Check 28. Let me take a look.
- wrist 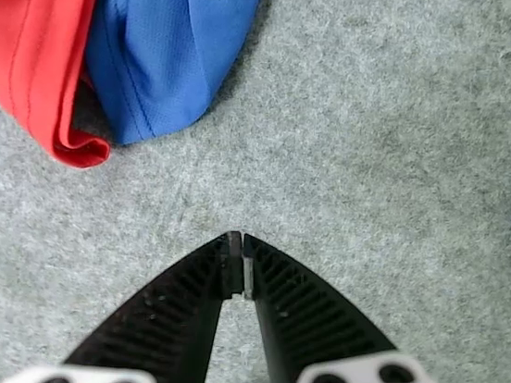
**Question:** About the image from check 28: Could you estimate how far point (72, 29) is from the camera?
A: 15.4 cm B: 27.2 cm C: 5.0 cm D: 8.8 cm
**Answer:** A

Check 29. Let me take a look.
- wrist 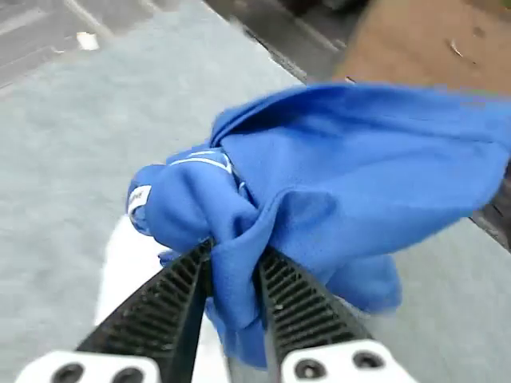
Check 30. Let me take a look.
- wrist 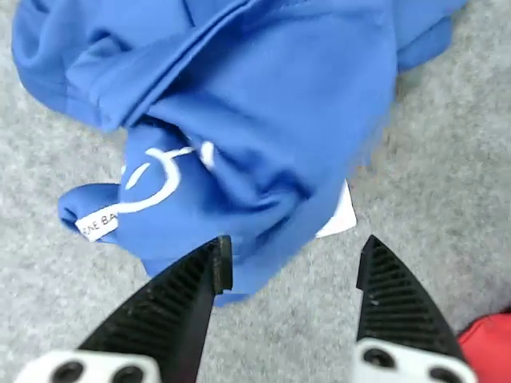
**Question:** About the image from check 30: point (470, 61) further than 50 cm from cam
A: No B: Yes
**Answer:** A

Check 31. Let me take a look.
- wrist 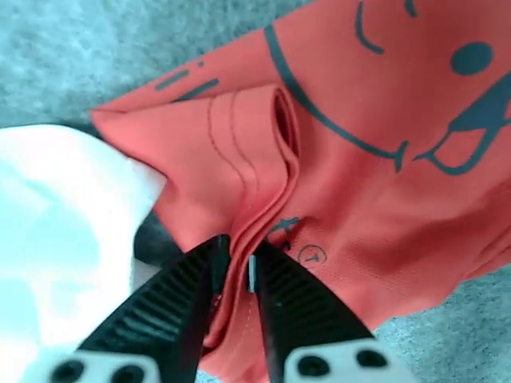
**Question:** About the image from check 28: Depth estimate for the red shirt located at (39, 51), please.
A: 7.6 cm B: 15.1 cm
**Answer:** B

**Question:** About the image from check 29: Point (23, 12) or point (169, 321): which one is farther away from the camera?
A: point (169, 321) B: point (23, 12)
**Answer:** B

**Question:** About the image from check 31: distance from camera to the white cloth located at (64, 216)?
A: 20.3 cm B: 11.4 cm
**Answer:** B

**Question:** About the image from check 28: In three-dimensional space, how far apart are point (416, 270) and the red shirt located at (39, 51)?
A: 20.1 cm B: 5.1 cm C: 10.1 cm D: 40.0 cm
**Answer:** A

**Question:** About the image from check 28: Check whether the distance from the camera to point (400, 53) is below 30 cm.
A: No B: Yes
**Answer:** B

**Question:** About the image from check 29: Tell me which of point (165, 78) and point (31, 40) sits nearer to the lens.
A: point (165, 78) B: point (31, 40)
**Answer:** A

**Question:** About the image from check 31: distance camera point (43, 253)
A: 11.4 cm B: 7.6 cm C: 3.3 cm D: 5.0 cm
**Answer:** A

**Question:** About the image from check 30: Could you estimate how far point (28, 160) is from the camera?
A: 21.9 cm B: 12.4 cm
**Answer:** A

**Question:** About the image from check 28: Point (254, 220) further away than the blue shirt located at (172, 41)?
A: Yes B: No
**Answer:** A

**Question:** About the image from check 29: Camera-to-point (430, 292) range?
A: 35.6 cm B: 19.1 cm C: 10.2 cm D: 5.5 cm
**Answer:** A

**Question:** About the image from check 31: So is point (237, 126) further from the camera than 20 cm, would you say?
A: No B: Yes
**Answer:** A

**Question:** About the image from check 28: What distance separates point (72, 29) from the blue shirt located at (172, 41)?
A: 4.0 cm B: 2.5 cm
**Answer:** A

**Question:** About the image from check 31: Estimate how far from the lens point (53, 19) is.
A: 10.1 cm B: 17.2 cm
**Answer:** A

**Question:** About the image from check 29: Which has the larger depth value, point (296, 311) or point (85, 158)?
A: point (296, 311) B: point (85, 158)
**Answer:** B

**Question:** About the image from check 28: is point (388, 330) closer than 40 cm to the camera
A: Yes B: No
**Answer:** A

